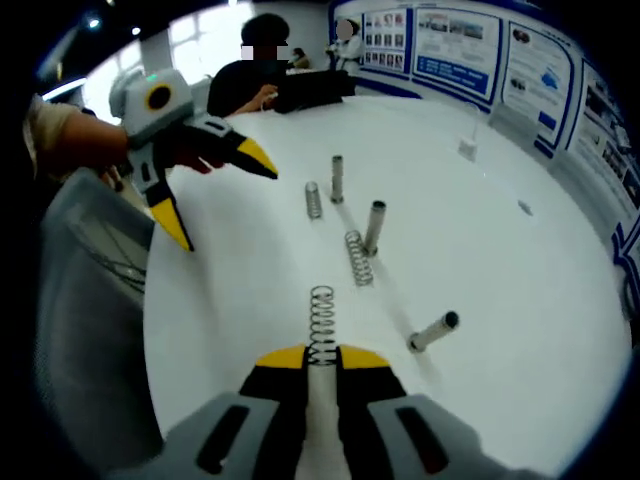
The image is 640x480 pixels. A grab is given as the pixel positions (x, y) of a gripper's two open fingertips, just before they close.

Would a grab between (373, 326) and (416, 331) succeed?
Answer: No

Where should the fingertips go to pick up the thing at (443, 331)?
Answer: [[419, 314], [442, 353]]

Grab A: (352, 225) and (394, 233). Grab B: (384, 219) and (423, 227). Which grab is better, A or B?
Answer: A

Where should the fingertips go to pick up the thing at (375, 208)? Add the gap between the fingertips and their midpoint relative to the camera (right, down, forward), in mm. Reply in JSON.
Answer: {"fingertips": [[348, 240], [396, 225]], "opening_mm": 49, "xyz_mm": [43, -13, 178]}

